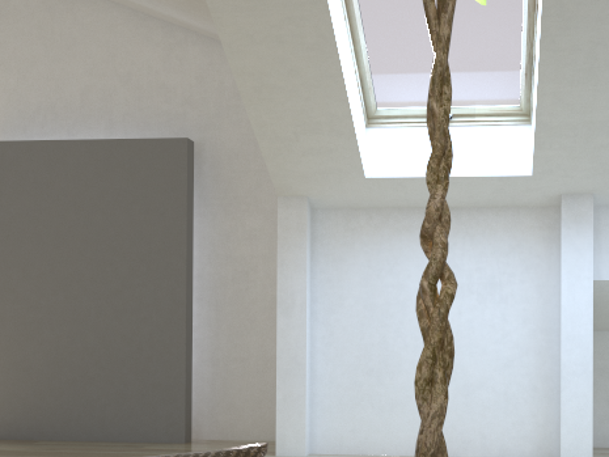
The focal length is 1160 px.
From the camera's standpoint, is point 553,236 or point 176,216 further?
point 176,216

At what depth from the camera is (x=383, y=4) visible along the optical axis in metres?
6.48

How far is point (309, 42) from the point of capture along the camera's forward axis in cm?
618

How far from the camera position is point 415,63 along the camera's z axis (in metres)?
6.96

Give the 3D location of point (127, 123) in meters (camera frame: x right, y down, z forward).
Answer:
(-1.35, -0.80, 9.04)

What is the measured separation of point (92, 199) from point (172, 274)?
0.83m

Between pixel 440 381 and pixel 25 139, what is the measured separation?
26.2 ft

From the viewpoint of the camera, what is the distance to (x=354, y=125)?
271 inches

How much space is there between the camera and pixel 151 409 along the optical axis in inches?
334

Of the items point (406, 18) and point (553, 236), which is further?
point (553, 236)

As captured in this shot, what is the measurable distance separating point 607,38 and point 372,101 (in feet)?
5.78

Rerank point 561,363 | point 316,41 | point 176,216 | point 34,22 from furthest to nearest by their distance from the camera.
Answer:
1. point 34,22
2. point 176,216
3. point 561,363
4. point 316,41

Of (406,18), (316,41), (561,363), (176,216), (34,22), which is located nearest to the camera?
(316,41)

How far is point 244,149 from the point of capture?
8.87 m

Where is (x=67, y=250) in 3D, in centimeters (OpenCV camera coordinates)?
(-176, 17, 870)

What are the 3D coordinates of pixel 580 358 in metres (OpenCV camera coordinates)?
(1.76, 0.83, 7.34)

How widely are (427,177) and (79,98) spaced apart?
780 cm

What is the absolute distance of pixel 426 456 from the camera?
61.9 inches

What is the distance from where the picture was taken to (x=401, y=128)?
293 inches

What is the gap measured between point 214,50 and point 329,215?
189 cm

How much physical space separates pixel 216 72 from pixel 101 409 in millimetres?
2679

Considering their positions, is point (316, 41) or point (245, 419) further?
point (245, 419)

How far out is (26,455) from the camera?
7612 millimetres
